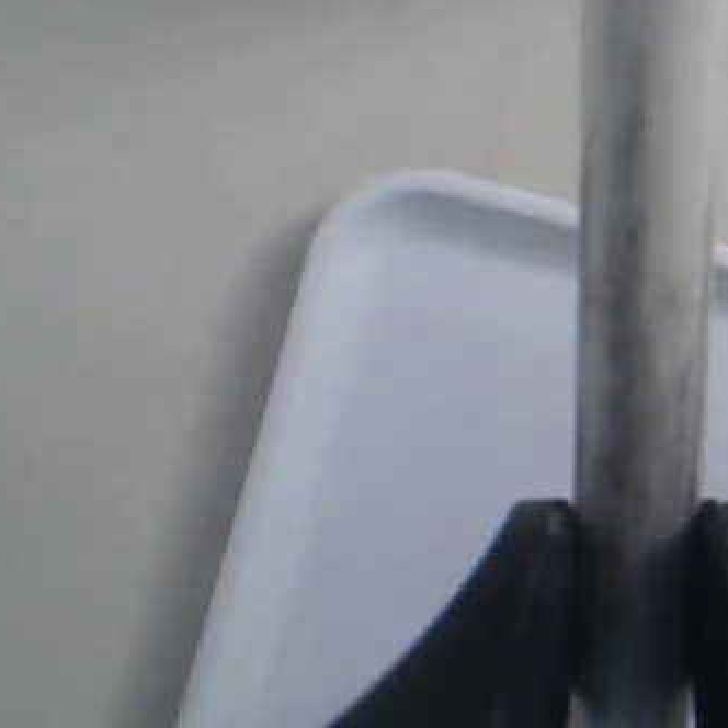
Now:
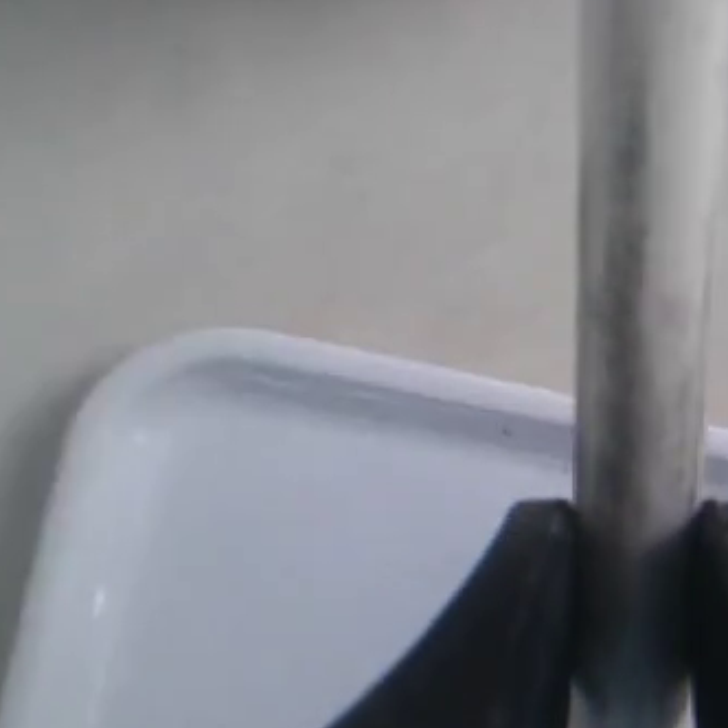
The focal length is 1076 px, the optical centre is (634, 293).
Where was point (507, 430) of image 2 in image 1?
hidden
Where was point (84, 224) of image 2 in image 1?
[317, 100]
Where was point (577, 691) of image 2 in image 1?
moved
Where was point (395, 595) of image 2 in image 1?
[540, 392]
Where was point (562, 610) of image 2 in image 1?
on the gripper
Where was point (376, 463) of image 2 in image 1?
[527, 287]
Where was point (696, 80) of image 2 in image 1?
moved
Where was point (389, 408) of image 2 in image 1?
[538, 243]
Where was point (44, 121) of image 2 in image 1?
[293, 24]
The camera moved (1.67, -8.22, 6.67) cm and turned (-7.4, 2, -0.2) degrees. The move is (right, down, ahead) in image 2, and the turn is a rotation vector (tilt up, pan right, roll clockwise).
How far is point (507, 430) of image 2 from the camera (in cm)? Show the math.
In image 1: hidden, so can't triangulate
Depth by eye ≈ 25.2 cm
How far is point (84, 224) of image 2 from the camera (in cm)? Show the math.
In image 1: (317, 100)
Lens distortion: small
Without the rotation = (317, 100) rotated by (7.4, -2, 0.2) degrees = (265, -52)
Parallax in y = -52 - 224 = -276 px
Pixels from centre = -52 - 293 = -345 px
Depth = (focal length × move down - pixels from centre × move ahead) / parallax = (1076 × (-8.22) - (-345) × 6.67) / (-276) = (-8844.72 - (-2301.15)) / (-276) = -6543.57 / (-276) = 23.7 cm
